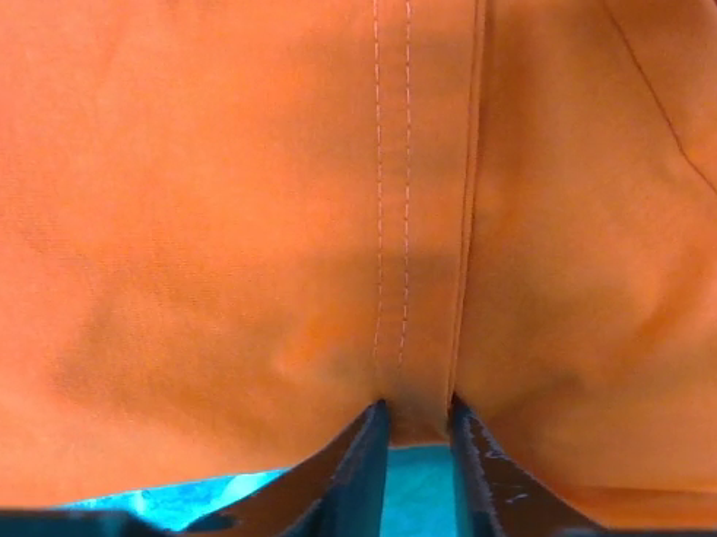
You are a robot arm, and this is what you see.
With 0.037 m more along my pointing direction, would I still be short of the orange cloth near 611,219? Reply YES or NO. NO
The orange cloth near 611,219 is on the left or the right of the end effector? Right
